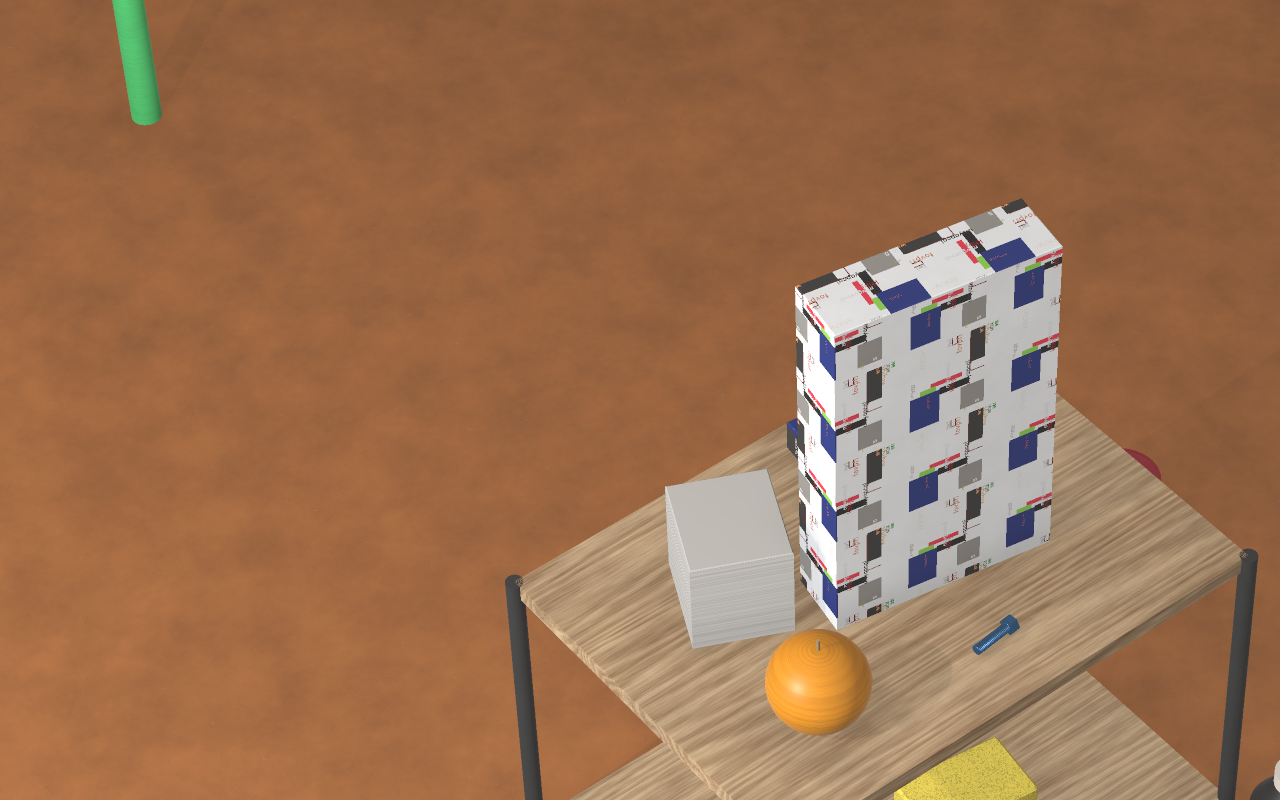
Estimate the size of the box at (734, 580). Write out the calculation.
Real size ≈ 11.7 cm
Edge pixels: (716, 478), (745, 638)
Size in the image = sqrt((745 - 716)^2 + (638 - 478)^2) = 163 px
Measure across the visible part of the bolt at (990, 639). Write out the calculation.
Real size ≈ 4.0 cm
Edge pixels: (975, 652), (1016, 619)
Size in the image = sqrt((1016 - 975)^2 + (652 - 619)^2) = 53 px
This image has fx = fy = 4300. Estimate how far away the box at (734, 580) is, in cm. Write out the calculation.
Depth = focal length * real size / size in the image = 4300 * 11.7 / 163 = 308.7 cm
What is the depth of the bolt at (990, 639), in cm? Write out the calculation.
Depth = focal length * real size / size in the image = 4300 * 4.0 / 53 = 324.5 cm
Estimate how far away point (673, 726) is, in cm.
303.2
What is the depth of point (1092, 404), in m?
3.64
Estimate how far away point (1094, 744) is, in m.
3.36
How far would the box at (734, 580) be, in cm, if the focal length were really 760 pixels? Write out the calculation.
Depth = focal length * real size / size in the image = 760 * 11.7 / 163 = 54.6 cm
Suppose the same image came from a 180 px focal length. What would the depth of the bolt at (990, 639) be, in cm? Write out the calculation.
Depth = focal length * real size / size in the image = 180 * 4.0 / 53 = 13.6 cm
